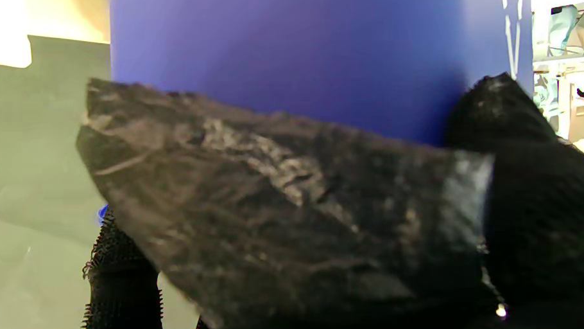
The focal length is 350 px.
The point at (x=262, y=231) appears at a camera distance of 2.5 in.
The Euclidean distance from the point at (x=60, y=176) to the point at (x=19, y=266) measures 4.8 in.
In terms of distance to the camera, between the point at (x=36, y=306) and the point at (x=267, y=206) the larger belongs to the point at (x=36, y=306).
